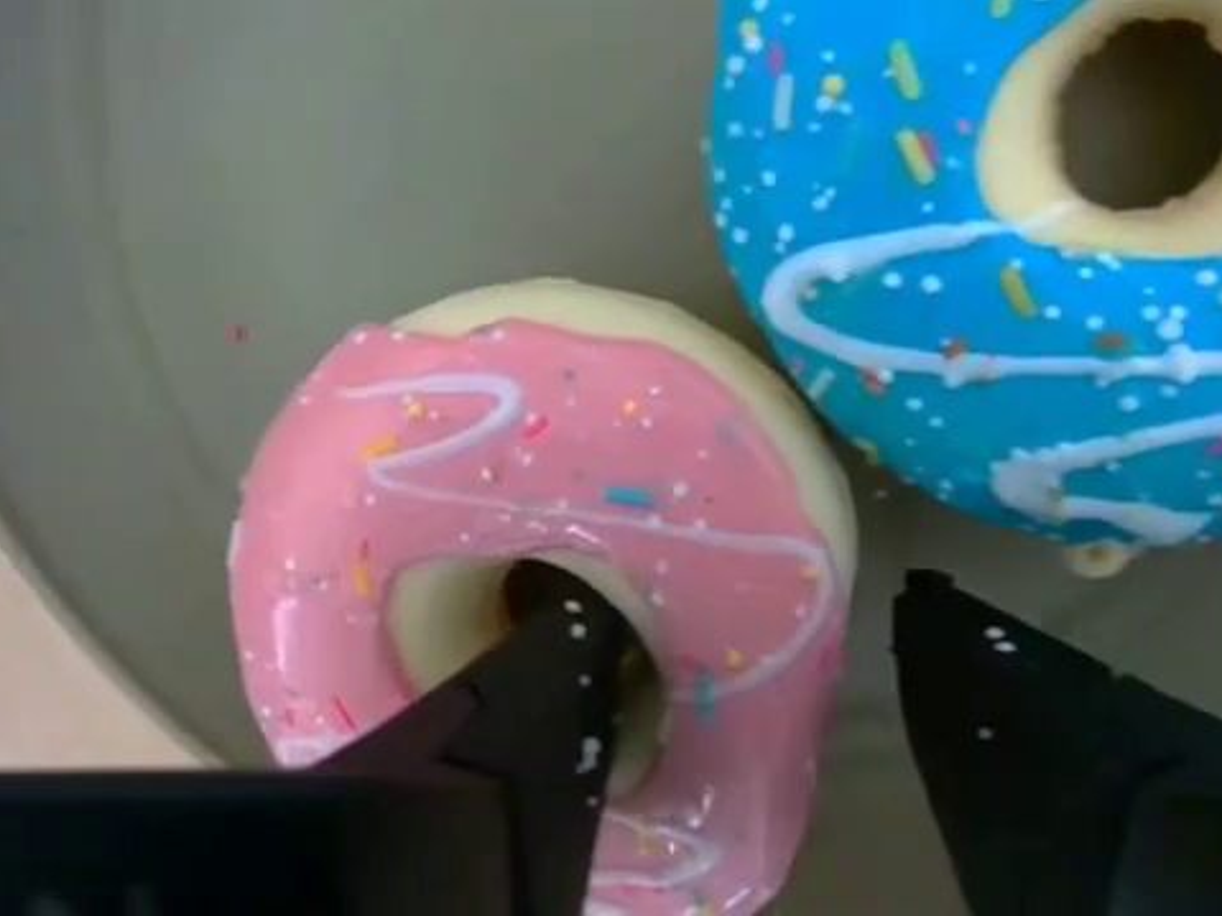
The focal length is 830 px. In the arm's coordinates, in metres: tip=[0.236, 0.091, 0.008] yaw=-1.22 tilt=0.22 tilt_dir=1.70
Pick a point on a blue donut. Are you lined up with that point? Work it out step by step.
Blue donut: pixel (1164, 384)
Where the gripper would land: (757, 600)
Offset right in the picture ≈ 0.037 m
Offset up in the picture ≈ 0.035 m
Picture right, in the arm's axes = (cos(yaw), sin(yaw)) = (cos(-1.22), sin(-1.22)) = (0.344, -0.939)
Picture up, in the arm's axes = (-sin(yaw), cos(yaw)) = (0.939, 0.344)
Move = offset right × picture right + offset up × picture up = 0.037 × (0.344, -0.939) + 0.035 × (0.939, 0.344) = (0.046, -0.023) m
Target = tip + move = (0.236, 0.091) + (0.046, -0.023) = (0.282, 0.068) m
Distance to move = √(0.046² + (-0.023)²) = 0.051 m
Lined up (within 0.02 m)? 0.051 ≥ 0.02, so no
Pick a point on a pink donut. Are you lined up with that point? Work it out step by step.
Pink donut: pixel (575, 435)
Where the gripper would land: (757, 600)
Offset right in the picture ≈ -0.016 m
Offset up in the picture ≈ 0.028 m
Picture right, in the arm's axes = (cos(yaw), sin(yaw)) = (cos(-1.22), sin(-1.22)) = (0.344, -0.939)
Picture up, in the arm's axes = (-sin(yaw), cos(yaw)) = (0.939, 0.344)
Move = offset right × picture right + offset up × picture up = -0.016 × (0.344, -0.939) + 0.028 × (0.939, 0.344) = (0.021, 0.025) m
Target = tip + move = (0.236, 0.091) + (0.021, 0.025) = (0.257, 0.116) m
Distance to move = √(0.021² + 0.025²) = 0.033 m
Lined up (within 0.02 m)? 0.033 ≥ 0.02, so no
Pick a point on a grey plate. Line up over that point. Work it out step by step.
Grey plate: pixel (167, 172)
Where the gripper would land: (757, 600)
Offset right in the picture ≈ -0.087 m
Offset up in the picture ≈ 0.054 m
Picture right, in the arm's axes = (cos(yaw), sin(yaw)) = (cos(-1.22), sin(-1.22)) = (0.344, -0.939)
Picture up, in the arm's axes = (-sin(yaw), cos(yaw)) = (0.939, 0.344)
Move = offset right × picture right + offset up × picture up = -0.087 × (0.344, -0.939) + 0.054 × (0.939, 0.344) = (0.021, 0.100) m
Target = tip + move = (0.236, 0.091) + (0.021, 0.100) = (0.257, 0.191) m
Distance to move = √(0.021² + 0.100²) = 0.102 m
Lined up already (within 0.02 m)? 0.102 ≥ 0.02, so no
